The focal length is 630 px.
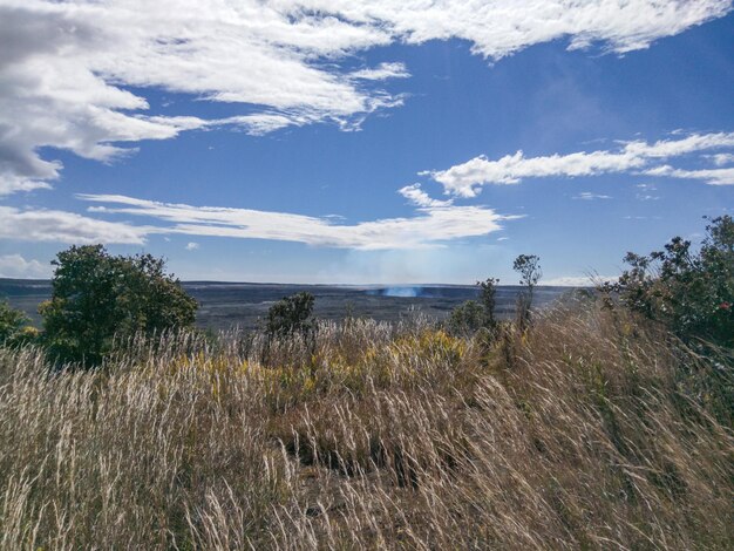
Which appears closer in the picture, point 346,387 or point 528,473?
point 528,473

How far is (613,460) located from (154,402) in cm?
325

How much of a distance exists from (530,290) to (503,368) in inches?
122

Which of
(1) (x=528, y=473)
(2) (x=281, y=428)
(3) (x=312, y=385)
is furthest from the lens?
(3) (x=312, y=385)

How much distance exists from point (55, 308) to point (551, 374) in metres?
8.28

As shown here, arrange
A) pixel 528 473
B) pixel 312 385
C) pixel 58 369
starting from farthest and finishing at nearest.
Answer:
1. pixel 58 369
2. pixel 312 385
3. pixel 528 473

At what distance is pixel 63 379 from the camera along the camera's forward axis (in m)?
6.07

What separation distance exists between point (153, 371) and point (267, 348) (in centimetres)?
257

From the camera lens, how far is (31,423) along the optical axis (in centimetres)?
454

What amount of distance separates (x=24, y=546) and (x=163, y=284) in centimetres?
852

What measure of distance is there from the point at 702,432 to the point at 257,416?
3745 millimetres

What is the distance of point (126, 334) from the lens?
33.1 feet

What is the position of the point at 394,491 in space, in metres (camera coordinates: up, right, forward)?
(-1.49, 0.19, 4.35)

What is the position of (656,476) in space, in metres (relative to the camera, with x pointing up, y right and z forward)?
(-1.24, 1.78, 3.89)

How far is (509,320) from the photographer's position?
31.7 feet

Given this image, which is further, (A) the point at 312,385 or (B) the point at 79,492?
(A) the point at 312,385

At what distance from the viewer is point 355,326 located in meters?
10.5

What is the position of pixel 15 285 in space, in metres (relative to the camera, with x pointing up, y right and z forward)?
(-1.19, -42.03, 75.75)

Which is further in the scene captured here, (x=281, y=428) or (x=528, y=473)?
(x=281, y=428)

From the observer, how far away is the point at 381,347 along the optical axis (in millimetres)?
9102

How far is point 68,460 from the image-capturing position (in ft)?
13.5

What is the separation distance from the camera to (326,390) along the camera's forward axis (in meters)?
7.57

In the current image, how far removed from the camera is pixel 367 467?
5.37m
